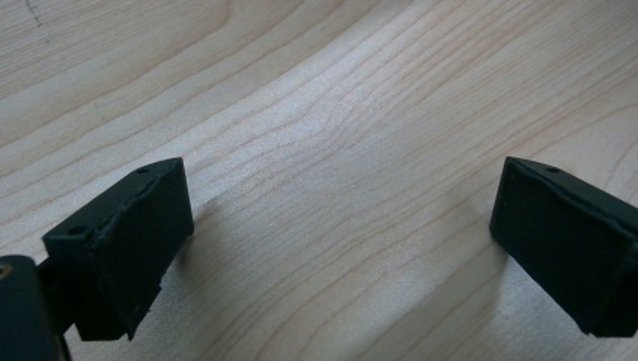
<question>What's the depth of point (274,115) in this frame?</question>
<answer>approx. 4.5 in</answer>
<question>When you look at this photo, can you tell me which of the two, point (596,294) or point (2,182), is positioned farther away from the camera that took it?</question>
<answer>point (2,182)</answer>
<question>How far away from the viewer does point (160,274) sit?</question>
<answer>approx. 2.9 in</answer>
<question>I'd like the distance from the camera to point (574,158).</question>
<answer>approx. 4.3 in</answer>
